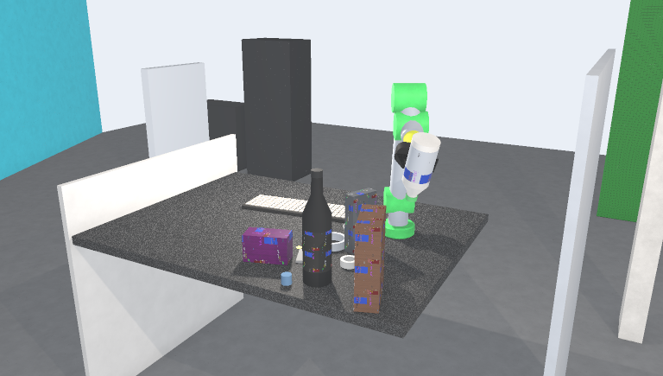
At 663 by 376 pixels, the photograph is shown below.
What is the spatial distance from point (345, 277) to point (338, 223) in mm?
393

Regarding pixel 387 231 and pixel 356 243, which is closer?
pixel 356 243

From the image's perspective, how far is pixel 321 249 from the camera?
1.377 m

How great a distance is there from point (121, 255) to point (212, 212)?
1.241ft

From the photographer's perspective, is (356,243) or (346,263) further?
(346,263)

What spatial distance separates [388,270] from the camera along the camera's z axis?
4.912ft

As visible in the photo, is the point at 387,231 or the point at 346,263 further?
the point at 387,231

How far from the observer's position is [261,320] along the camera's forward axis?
95.60 inches

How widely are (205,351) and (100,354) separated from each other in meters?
0.431

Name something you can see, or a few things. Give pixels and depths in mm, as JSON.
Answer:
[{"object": "box", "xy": [369, 258], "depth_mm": 1246}, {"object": "bottle", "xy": [317, 235], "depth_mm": 1364}]

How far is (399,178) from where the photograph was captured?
1.634m

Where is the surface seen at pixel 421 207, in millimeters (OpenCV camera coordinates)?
(328, 69, 1989)

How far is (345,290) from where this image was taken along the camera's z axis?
4.562 ft

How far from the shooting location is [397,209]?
5.546ft

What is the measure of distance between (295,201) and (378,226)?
31.49 inches

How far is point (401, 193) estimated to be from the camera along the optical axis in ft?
5.463

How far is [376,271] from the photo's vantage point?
1.253 metres

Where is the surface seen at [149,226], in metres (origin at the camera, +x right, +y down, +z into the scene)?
(-0.590, 0.126, 1.798)
